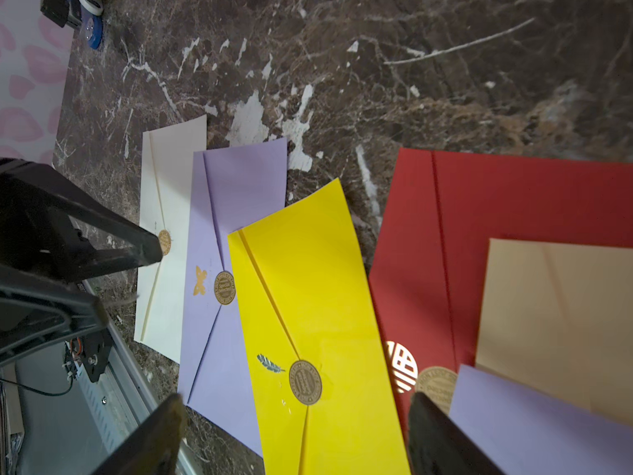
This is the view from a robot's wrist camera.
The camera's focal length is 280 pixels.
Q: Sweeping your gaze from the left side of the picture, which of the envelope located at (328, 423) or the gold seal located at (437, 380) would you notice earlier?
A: The envelope
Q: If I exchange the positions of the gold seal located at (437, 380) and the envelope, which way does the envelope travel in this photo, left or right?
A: Right
